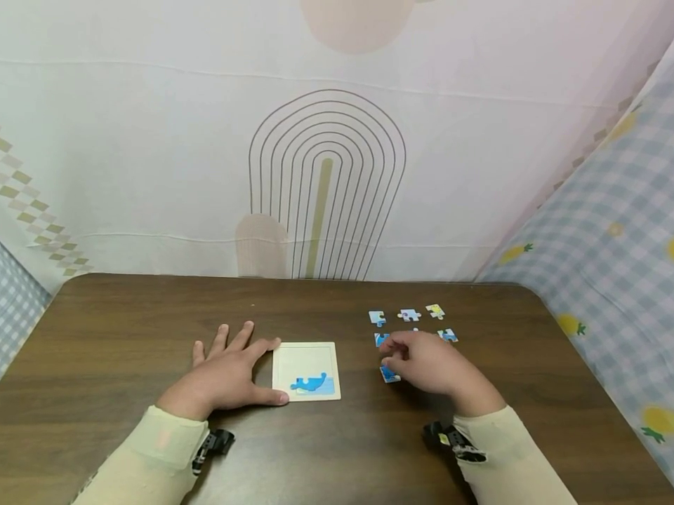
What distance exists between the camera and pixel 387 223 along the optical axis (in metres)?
0.619

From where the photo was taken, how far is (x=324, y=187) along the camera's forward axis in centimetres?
55.8

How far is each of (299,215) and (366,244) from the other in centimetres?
15.0

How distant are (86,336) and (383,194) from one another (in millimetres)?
551

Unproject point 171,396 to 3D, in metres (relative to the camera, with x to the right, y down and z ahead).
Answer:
(-0.203, 0.196, 0.408)

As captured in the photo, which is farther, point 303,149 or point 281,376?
point 281,376

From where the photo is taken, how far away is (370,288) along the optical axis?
28.69 inches

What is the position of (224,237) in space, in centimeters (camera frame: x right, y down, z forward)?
(-20.7, -2.9, 60.9)

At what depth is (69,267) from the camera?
0.609 meters

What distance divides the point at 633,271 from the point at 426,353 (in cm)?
43.5

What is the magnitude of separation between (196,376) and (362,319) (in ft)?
1.079

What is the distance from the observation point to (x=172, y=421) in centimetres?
38.2

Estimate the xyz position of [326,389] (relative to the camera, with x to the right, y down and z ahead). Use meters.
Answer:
(-0.017, 0.247, 0.544)

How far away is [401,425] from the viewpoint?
1.698ft

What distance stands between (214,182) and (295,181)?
0.126 meters

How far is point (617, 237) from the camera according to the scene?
630 millimetres

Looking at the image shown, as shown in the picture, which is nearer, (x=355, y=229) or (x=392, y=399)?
(x=392, y=399)

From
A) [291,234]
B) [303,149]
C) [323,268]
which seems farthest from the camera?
[323,268]

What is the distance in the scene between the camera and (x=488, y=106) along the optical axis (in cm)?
46.9

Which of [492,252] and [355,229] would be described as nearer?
[355,229]

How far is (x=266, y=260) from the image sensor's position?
667 mm

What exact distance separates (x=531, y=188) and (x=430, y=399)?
44.2 centimetres

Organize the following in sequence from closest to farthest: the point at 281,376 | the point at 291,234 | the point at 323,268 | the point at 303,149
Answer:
1. the point at 303,149
2. the point at 281,376
3. the point at 291,234
4. the point at 323,268
